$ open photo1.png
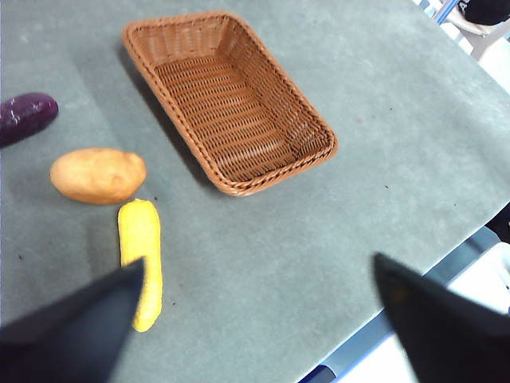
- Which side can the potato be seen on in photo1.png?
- Left
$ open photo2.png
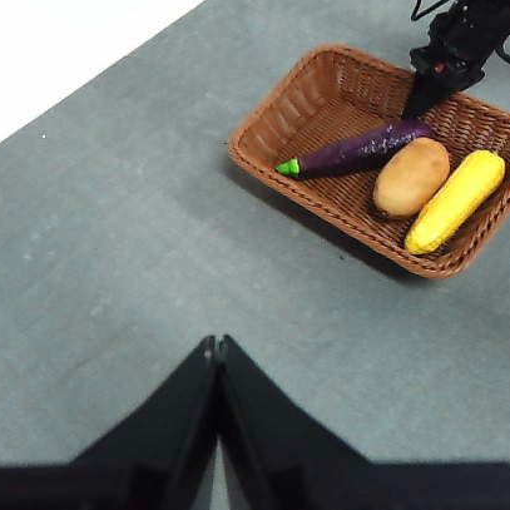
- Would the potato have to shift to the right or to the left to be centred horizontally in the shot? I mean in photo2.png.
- Left
